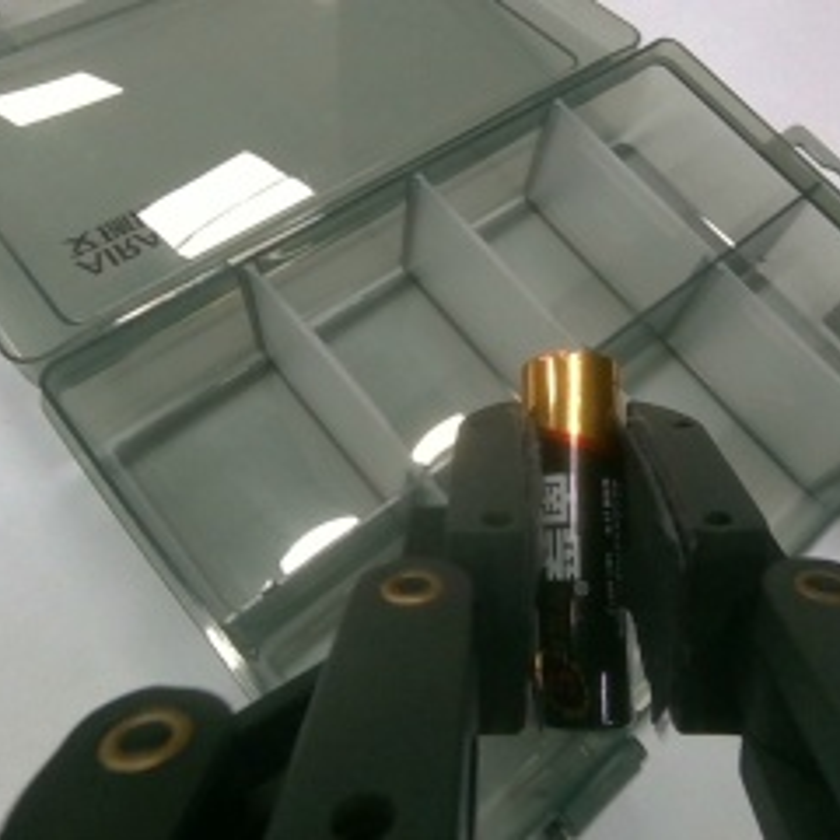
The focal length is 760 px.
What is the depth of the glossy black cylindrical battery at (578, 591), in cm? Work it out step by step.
Physical size ≈ 4.5 cm
Edges: (570, 351), (583, 725)
Size in the image = √((583 − 570)² + (725 − 351)²) = 374 px
Depth = focal length × physical size ÷ size in the image = 760 × 4.5 ÷ 374 = 9.1 cm
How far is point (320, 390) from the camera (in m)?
0.180
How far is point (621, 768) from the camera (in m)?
0.144
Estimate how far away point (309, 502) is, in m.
0.191
